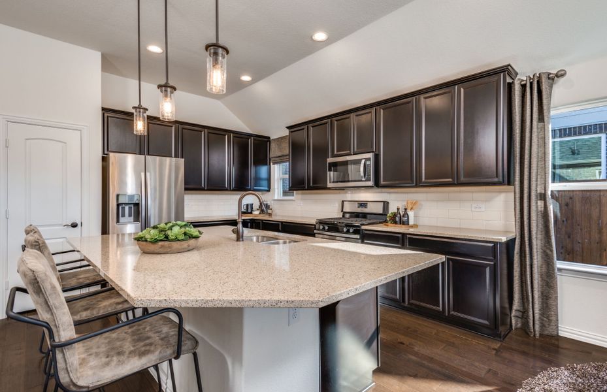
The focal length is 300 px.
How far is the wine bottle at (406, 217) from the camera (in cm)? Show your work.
Endpoints: (405, 207), (405, 225)
True size ≈ 19.8 cm
Apparent size = 225 - 207 = 18 px
Distance from the camera = focal length * true size / apparent size = 300 * 19.8 / 18 = 330.0 cm
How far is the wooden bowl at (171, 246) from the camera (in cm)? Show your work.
Endpoints: (138, 247), (197, 245)
True size ≈ 34.9 cm
Apparent size = sqrt((197 - 138)^2 + (247 - 245)^2) = 59 px
Distance from the camera = focal length * true size / apparent size = 300 * 34.9 / 59 = 177.5 cm
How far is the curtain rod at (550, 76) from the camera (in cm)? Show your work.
Endpoints: (520, 81), (567, 73)
True size ≈ 39.8 cm
Apparent size = sqrt((567 - 520)^2 + (81 - 73)^2) = 48 px
Distance from the camera = focal length * true size / apparent size = 300 * 39.8 / 48 = 248.8 cm
